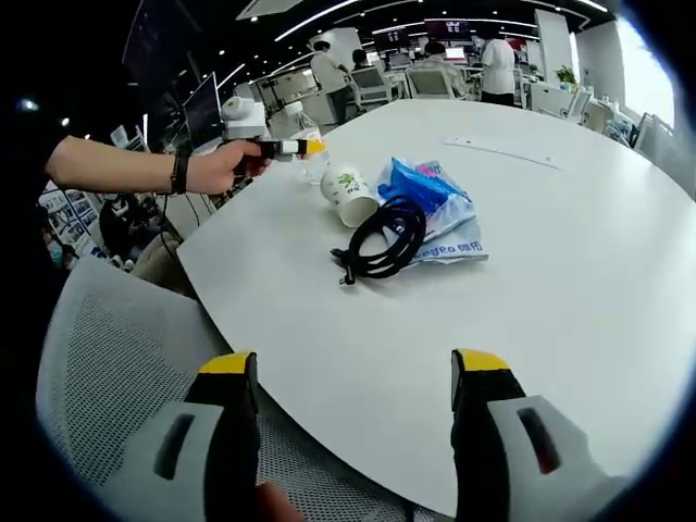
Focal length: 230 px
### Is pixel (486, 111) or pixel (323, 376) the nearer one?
Pixel (323, 376)

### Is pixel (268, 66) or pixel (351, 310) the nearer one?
Pixel (351, 310)

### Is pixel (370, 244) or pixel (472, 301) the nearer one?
Pixel (472, 301)

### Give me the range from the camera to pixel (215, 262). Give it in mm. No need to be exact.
366 mm

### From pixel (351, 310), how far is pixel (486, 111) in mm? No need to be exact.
866 mm

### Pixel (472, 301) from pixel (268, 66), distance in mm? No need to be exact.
6023 mm

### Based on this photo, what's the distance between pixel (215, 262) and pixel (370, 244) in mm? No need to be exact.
282 mm

